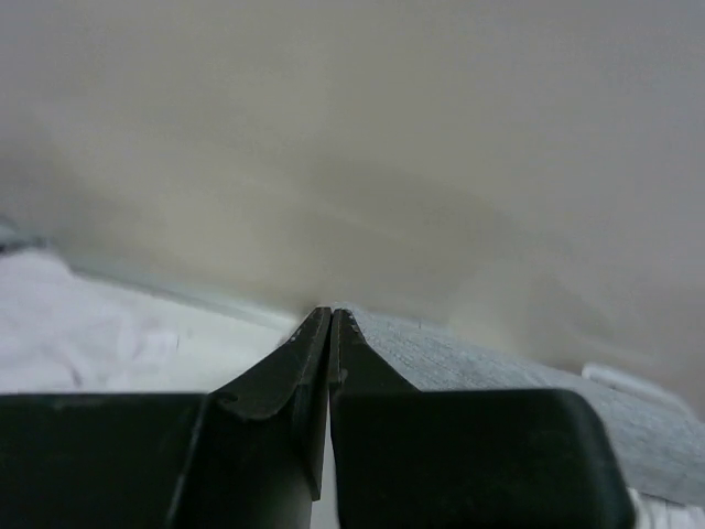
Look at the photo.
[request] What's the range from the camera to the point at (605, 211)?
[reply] 19.7 inches
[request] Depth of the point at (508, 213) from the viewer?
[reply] 20.1 inches
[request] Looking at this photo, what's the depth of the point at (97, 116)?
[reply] 17.3 inches
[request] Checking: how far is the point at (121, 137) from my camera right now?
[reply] 17.9 inches
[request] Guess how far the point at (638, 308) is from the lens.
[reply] 25.0 inches
